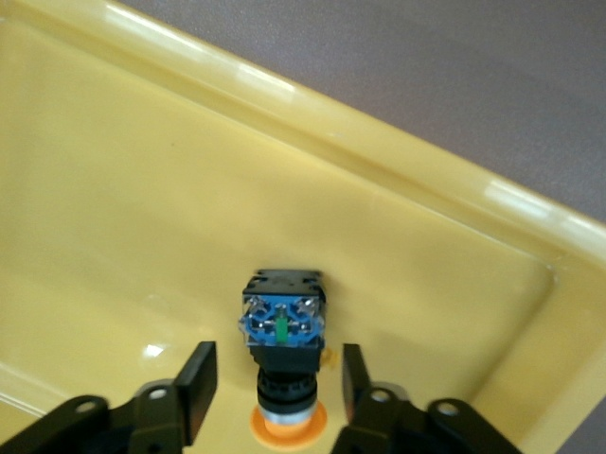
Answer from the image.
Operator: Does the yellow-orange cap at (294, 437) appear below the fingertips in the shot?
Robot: yes
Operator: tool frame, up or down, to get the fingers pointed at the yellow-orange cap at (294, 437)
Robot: down
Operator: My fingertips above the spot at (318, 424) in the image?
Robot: yes
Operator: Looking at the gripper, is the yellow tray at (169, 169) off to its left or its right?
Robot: left
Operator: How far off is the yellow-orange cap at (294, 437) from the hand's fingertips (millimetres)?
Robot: roughly 42 mm
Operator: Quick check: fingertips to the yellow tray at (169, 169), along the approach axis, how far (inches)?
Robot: roughly 0.7 in
